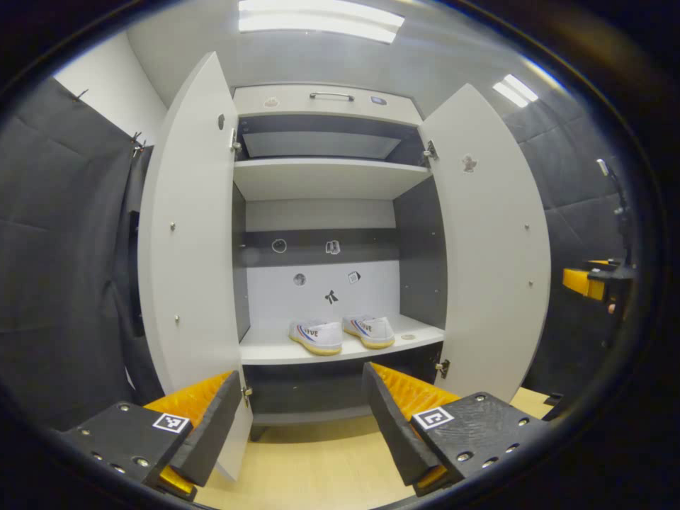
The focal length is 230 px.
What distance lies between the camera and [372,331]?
455 mm

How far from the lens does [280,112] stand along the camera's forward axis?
0.459 metres

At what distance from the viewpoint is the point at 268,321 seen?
69.3 cm

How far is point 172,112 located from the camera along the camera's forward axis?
149 mm

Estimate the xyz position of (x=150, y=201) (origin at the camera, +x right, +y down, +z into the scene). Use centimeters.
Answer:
(-16.1, -5.5, 14.1)

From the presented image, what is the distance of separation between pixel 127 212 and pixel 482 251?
4.509ft

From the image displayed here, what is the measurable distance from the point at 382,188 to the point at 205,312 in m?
0.626

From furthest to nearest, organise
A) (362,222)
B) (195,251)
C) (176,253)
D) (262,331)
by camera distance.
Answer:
(362,222), (262,331), (195,251), (176,253)

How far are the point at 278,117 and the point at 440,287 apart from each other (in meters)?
0.662

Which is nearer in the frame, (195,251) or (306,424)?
(195,251)

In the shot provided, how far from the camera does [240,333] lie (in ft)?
1.735

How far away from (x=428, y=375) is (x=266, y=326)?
53.4cm

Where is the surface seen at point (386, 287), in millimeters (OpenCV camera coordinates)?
(169, 129, 794)

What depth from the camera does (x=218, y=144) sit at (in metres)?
0.309

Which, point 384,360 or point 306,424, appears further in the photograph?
point 384,360

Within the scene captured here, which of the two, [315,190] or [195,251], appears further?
[315,190]

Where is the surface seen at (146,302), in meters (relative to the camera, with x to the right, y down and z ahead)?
(-0.160, 0.047, 0.135)

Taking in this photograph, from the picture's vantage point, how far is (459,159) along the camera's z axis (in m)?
0.416

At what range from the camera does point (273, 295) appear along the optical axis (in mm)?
704

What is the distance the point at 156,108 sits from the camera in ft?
4.078

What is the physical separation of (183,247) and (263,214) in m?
0.544

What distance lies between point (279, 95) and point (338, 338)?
2.333 feet

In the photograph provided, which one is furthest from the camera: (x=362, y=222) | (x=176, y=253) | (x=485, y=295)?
(x=362, y=222)
